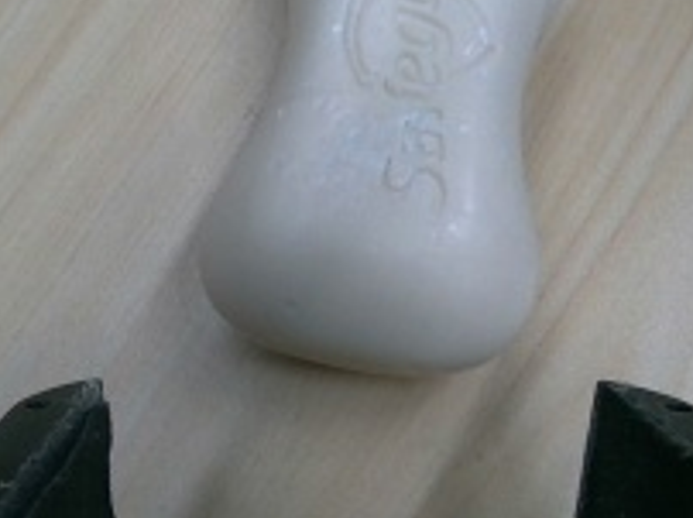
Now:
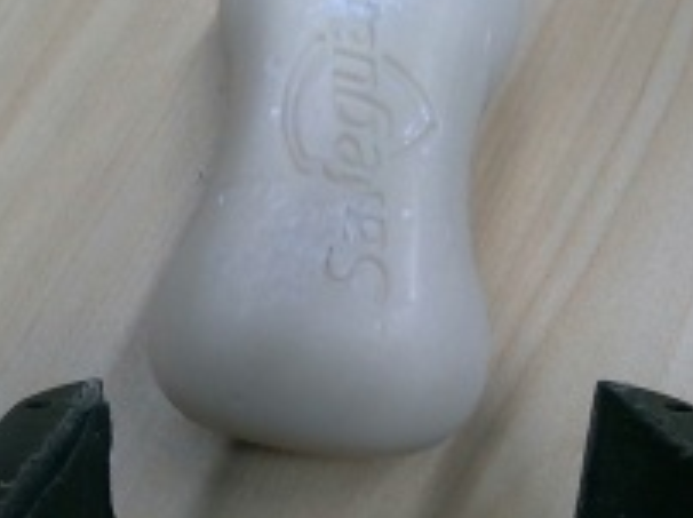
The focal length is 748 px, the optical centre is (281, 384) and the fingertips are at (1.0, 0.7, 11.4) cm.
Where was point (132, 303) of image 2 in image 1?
[179, 227]
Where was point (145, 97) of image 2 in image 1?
[197, 30]
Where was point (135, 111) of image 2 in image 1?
[187, 43]
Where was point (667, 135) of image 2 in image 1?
out of view
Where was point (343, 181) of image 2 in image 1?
[403, 96]
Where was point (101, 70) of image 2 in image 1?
[154, 2]
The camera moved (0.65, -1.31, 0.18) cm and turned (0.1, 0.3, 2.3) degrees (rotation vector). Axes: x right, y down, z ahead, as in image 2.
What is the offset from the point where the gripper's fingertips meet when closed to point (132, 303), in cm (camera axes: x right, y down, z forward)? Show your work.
Same point in image 1: (179, 227)
Lens distortion: small
Without the rotation = (179, 227) rotated by (-0.1, -0.3, -2.3) degrees = (169, 233)
Parallax in y = 233 − 303 = -70 px
Pixels from centre = 233 − 384 = -151 px
Depth = (focal length × move down − pixels from centre × move ahead) / parallax = (748 × (-1.31) − (-151) × 0.18) / (-70) = (-979.88 − (-27.18)) / (-70) = -952.7 / (-70) = 13.6 cm
Right of the camera = (x − centre x) × depth / focal length = (132 − 281) × 13.6 / 748 = -2.7 cm
Down from the camera = (y − centre y) × depth / focal length = (303 − 384) × 13.6 / 748 = -1.5 cm
Offset = (right, down, depth) − fingertips = (-2.7, -1.5, 13.6) − (1.0, 0.7, 11.4) = (-3.7, -2.2, 2.2) cm
Between the fingers? no
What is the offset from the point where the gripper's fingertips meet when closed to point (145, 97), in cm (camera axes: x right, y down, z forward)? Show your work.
Same point in image 1: (197, 30)
Lens distortion: small
Without the rotation = (197, 30) rotated by (-0.1, -0.3, -2.3) degrees = (179, 35)
Parallax in y = 35 − 97 = -62 px
Pixels from centre = 35 − 384 = -349 px
Depth = (focal length × move down − pixels from centre × move ahead) / parallax = (748 × (-1.31) − (-349) × 0.18) / (-62) = (-979.88 − (-62.82)) / (-62) = -917.06 / (-62) = 14.8 cm
Right of the camera = (x − centre x) × depth / focal length = (145 − 281) × 14.8 / 748 = -2.7 cm
Down from the camera = (y − centre y) × depth / focal length = (97 − 384) × 14.8 / 748 = -5.7 cm
Offset = (right, down, depth) − fingertips = (-2.7, -5.7, 14.8) − (1.0, 0.7, 11.4) = (-3.7, -6.4, 3.4) cm
Between the fingers? no
